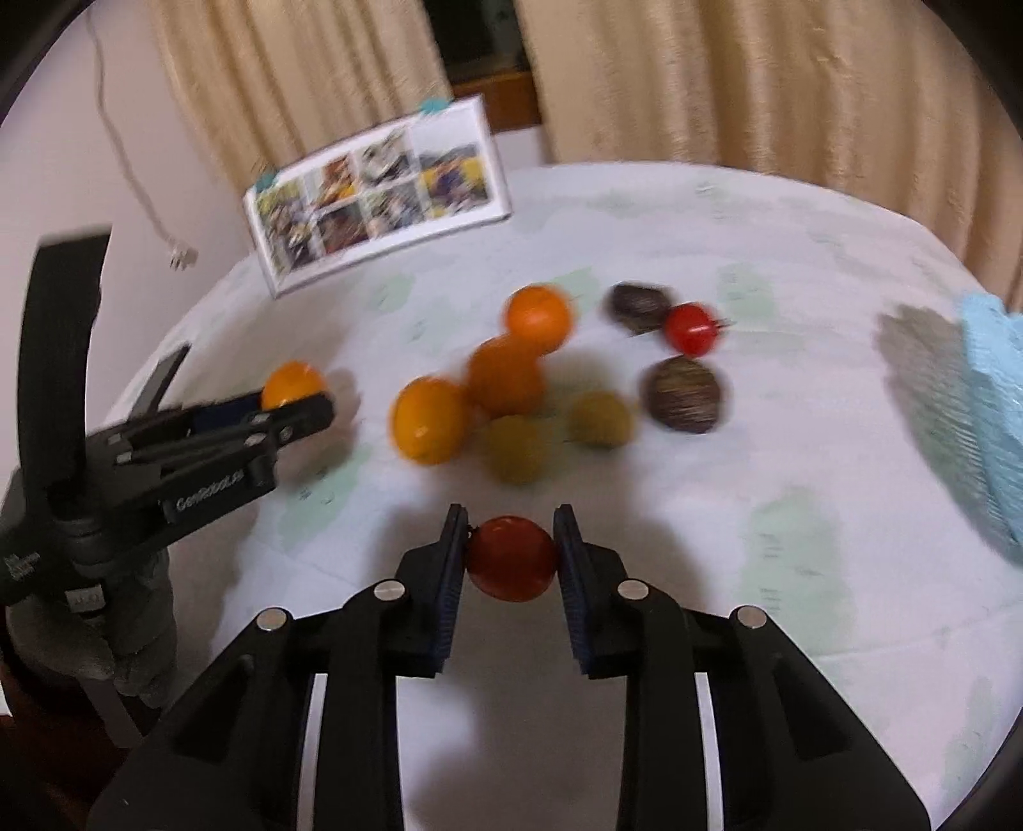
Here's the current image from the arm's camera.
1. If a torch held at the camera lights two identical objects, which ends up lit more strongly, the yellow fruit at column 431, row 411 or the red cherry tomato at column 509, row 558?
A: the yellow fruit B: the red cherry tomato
B
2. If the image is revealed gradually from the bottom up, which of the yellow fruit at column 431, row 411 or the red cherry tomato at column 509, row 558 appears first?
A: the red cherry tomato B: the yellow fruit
A
